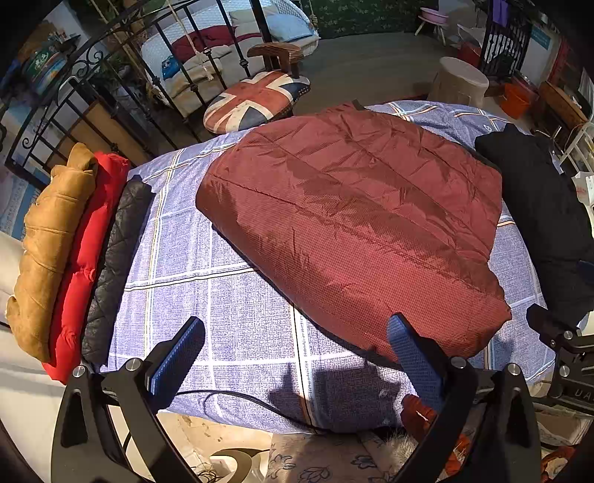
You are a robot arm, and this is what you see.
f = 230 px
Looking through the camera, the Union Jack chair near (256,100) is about six hundred seven millimetres away.
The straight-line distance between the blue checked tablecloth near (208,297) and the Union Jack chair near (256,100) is six hundred one millimetres.
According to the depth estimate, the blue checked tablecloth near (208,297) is three hundred sixty-three millimetres from the camera.
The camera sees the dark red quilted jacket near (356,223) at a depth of two hundred thirty-three millimetres.
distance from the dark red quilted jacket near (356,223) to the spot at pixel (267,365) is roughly two hundred thirty-nine millimetres
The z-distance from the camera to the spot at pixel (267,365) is three hundred nine millimetres.
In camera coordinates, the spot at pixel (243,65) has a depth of seven hundred six millimetres.
